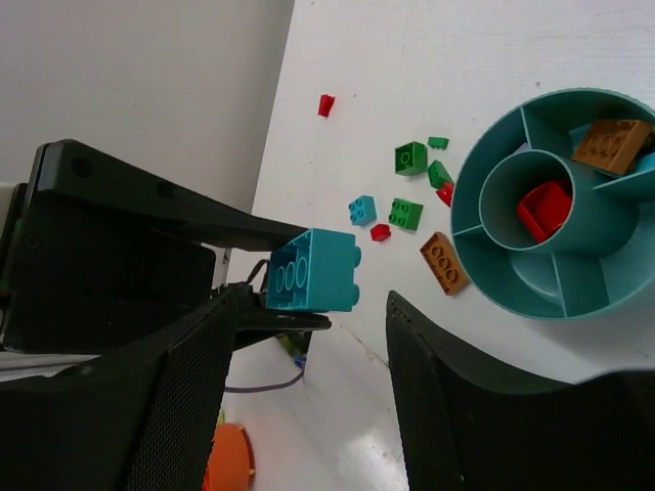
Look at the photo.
Q: If the green brick @ (412, 153) and the blue brick @ (312, 270) exchange spots in this image, where does the green brick @ (412, 153) sit relative to the blue brick @ (312, 270), left or right?
1. right
2. left
A: 2
Q: Does the green brick @ (412, 153) miss out on being the less distant of it and the blue brick @ (312, 270) from the lens?
1. yes
2. no
A: 1
Q: Mirror the photo across its vertical centre line. From the blue brick @ (312, 270), which way is the green brick @ (412, 153) now, left or right?
1. right
2. left
A: 2
Q: Rejecting the object shown lower in the frame, which of the blue brick @ (312, 270) or the green brick @ (412, 153) would be chosen?
1. the blue brick
2. the green brick
A: 2
Q: A rope from the camera is just long enough to reach the green brick @ (412, 153). Would it reach the blue brick @ (312, 270) too?
1. yes
2. no
A: 1
